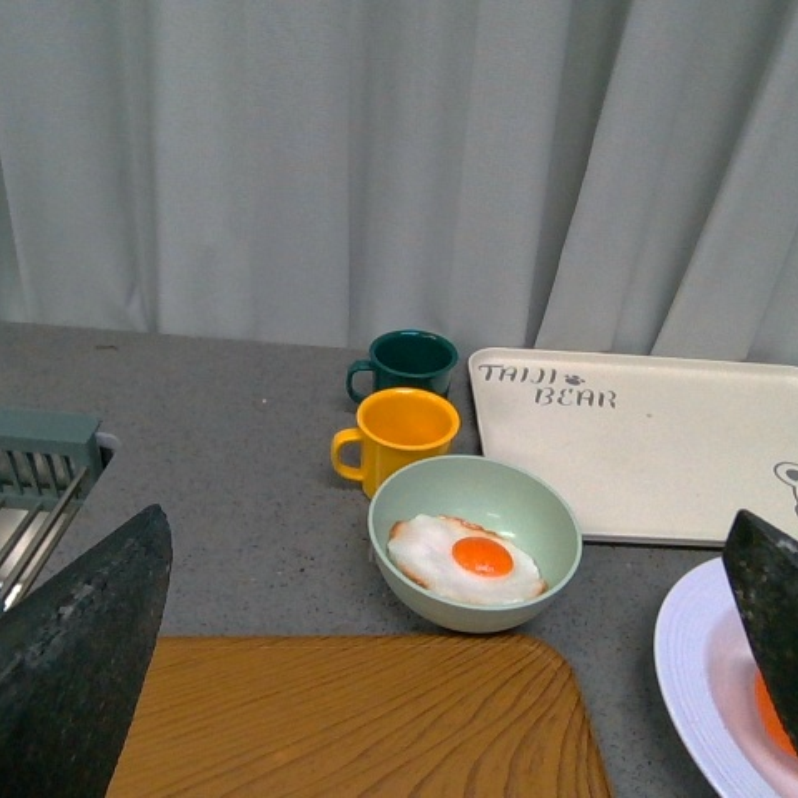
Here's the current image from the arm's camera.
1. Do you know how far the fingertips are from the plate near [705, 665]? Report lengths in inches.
That's about 13.8 in.
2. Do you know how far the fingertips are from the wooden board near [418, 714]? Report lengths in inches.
That's about 11.5 in.
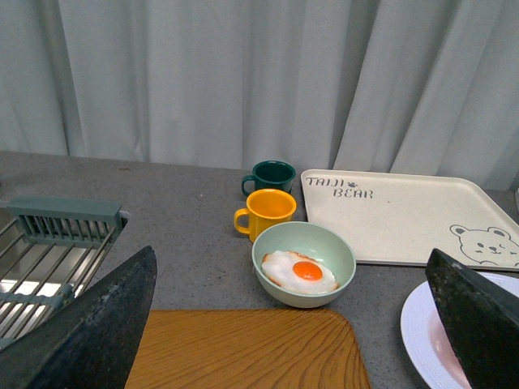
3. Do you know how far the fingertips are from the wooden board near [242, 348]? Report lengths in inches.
That's about 11.5 in.
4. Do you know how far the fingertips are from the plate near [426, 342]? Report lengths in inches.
That's about 13.7 in.
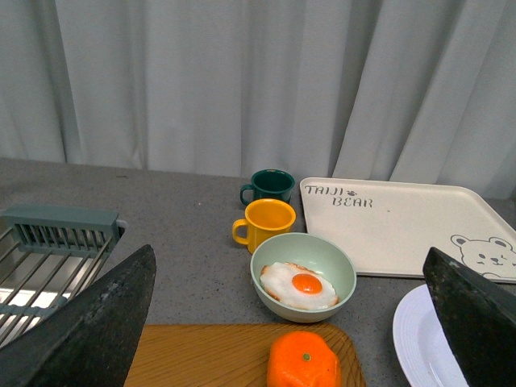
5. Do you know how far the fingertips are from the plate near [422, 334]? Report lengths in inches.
That's about 14.2 in.
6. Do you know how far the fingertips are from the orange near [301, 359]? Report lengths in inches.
That's about 9.3 in.
